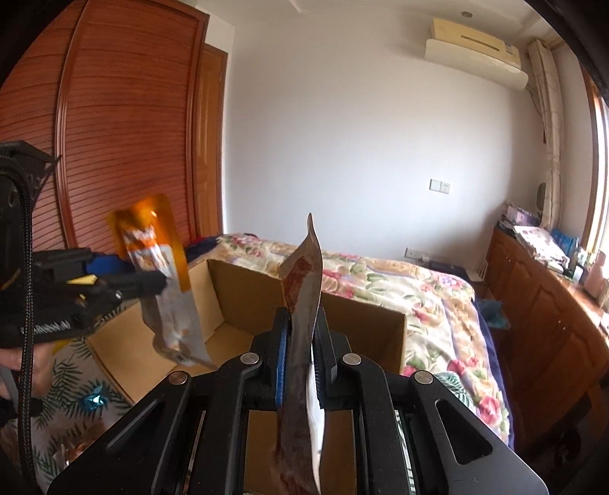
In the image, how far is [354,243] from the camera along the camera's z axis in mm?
1963

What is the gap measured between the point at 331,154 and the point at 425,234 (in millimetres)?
993

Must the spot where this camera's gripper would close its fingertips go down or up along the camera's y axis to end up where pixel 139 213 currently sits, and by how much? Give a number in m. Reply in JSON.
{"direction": "up", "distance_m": 0.064}

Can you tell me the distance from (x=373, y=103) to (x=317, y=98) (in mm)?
452

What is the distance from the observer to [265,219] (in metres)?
2.180

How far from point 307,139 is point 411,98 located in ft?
2.983

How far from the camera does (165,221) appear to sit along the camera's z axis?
149 millimetres

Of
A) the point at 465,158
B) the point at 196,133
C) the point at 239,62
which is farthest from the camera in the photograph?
the point at 239,62

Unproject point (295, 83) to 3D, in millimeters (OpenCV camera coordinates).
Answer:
(-24, -1392, 1574)

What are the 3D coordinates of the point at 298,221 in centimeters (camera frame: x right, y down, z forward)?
(0.5, -27.8, 206.7)

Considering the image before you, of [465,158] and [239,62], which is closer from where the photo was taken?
[465,158]

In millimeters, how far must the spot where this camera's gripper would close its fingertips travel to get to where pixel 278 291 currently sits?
189

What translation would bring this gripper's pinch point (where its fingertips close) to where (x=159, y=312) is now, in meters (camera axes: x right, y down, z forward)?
(-0.110, 0.010, 0.027)

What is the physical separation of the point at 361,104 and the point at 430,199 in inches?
35.50

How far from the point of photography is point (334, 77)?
1457 millimetres

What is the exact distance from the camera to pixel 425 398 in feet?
0.180

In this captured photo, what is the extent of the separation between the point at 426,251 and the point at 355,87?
1.445 m

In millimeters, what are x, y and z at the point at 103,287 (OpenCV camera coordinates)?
(-118, 21, 105)

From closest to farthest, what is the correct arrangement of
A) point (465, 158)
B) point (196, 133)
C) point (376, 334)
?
point (376, 334)
point (196, 133)
point (465, 158)

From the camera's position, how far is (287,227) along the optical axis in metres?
2.129

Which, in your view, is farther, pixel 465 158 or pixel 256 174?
pixel 256 174

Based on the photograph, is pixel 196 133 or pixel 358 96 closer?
pixel 196 133

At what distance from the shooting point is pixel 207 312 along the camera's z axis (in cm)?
35.8

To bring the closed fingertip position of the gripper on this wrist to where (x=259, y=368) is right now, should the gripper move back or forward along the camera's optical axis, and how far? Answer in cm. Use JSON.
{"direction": "back", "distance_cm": 5.3}

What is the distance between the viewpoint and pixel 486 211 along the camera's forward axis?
1418 millimetres

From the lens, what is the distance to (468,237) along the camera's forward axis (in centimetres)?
156.0

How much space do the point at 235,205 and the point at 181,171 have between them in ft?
3.961
